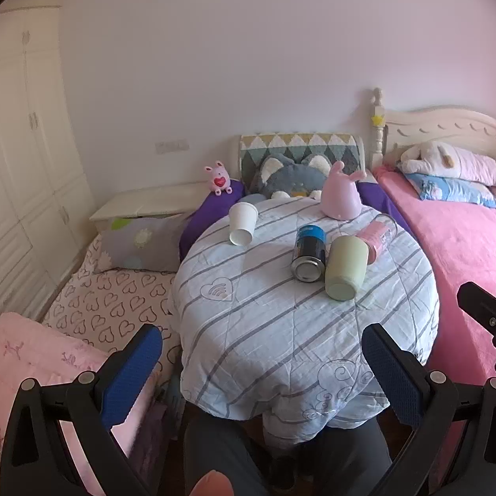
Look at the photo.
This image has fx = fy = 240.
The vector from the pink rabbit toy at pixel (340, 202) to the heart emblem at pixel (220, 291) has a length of 37.2 centimeters.
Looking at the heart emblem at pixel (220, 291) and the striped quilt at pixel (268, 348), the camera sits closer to the striped quilt.
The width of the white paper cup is 5.9 centimeters.
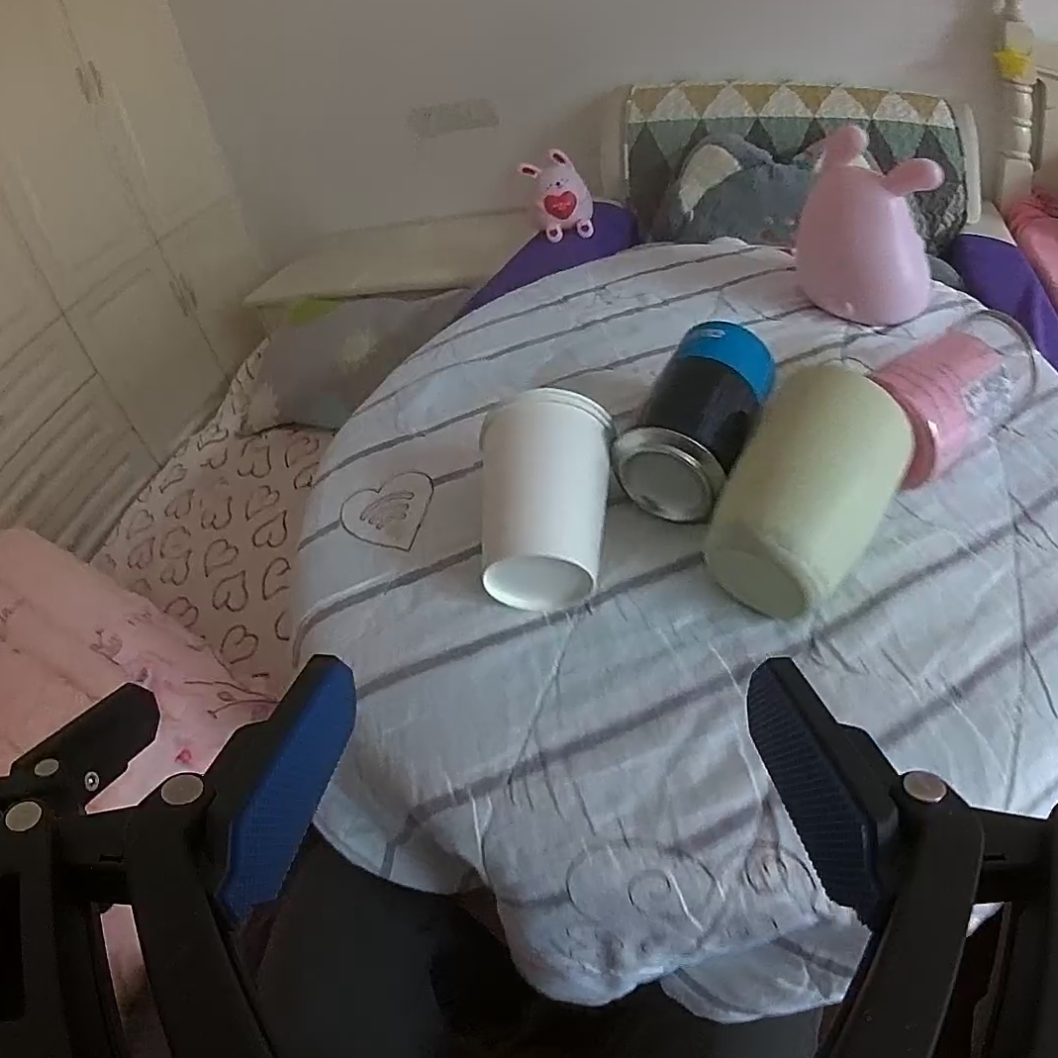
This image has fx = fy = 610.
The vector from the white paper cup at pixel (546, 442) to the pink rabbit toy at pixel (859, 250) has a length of 29.3 centimeters.
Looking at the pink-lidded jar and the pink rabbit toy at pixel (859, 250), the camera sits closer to the pink-lidded jar.
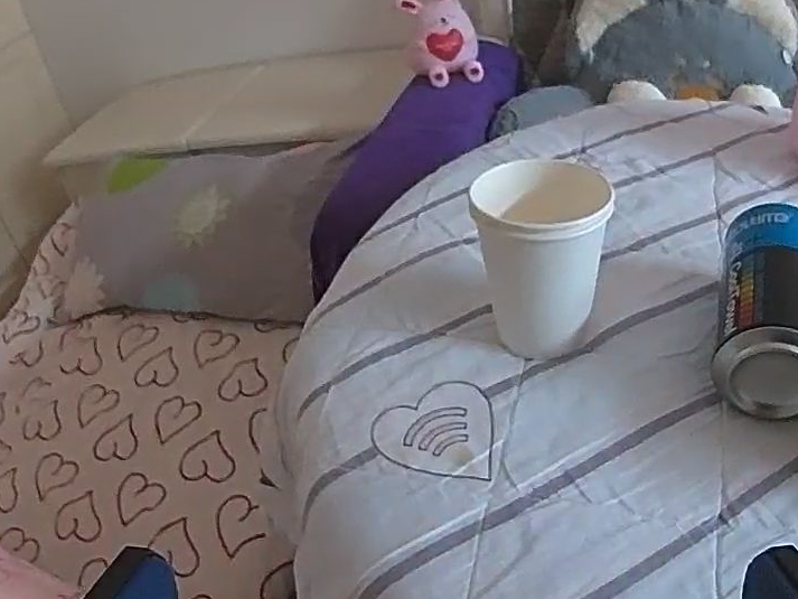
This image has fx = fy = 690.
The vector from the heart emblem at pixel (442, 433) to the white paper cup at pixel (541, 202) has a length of 13.2 centimeters.
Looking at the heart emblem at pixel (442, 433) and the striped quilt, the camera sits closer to the striped quilt.
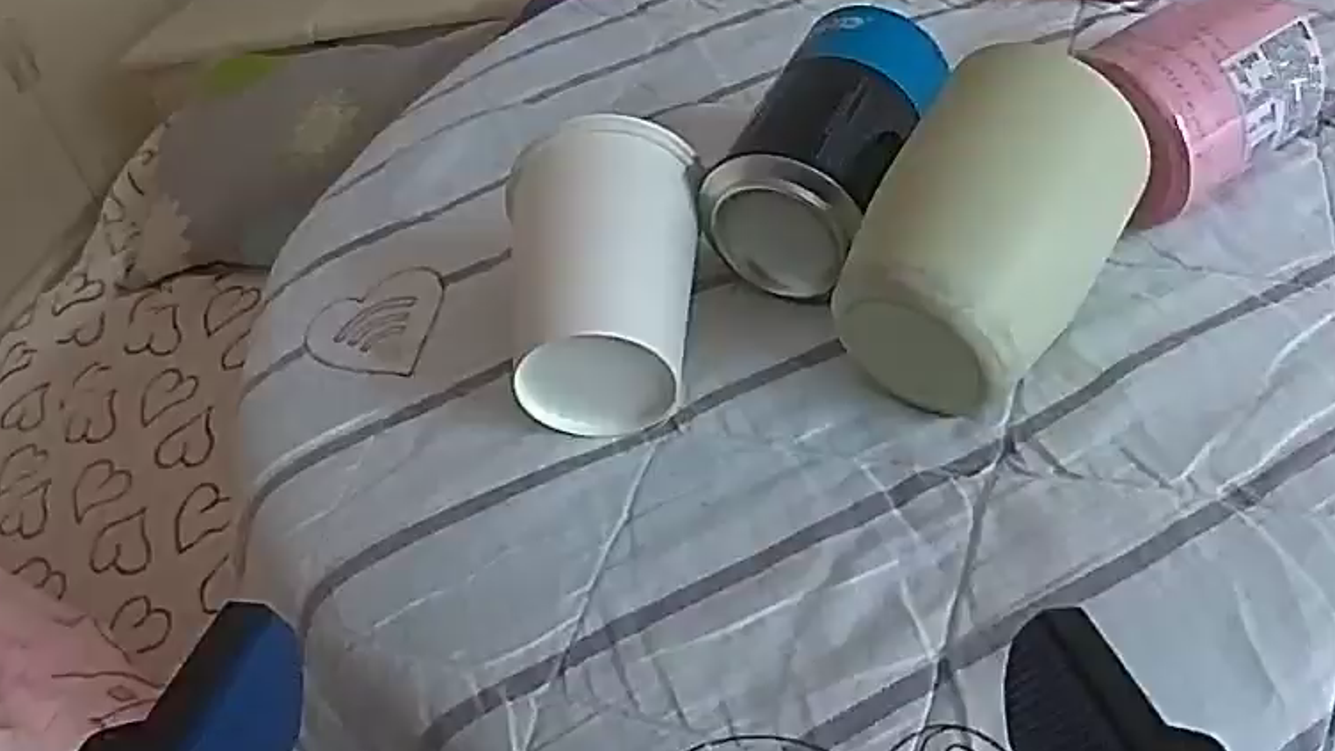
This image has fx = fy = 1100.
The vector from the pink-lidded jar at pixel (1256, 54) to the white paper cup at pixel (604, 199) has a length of 23.4 centimeters.
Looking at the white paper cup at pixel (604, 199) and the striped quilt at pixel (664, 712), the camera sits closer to the striped quilt.
